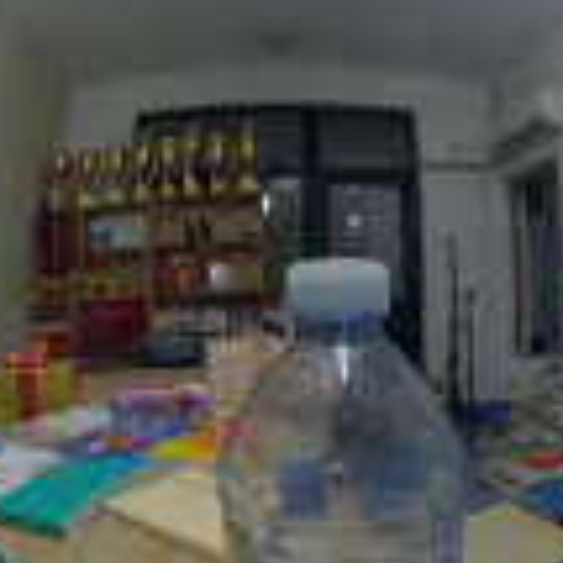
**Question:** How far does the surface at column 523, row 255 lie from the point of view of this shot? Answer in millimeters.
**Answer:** Around 3289 mm.

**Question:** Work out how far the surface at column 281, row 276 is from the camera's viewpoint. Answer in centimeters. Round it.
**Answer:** Around 332 cm.

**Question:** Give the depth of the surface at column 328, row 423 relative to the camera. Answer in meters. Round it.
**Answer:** Around 0.08 m.

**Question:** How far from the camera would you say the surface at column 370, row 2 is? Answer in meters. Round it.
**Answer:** Around 2.46 m.

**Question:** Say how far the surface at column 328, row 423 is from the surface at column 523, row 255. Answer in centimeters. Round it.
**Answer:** Around 372 cm.

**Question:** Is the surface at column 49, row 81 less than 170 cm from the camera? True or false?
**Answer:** False.

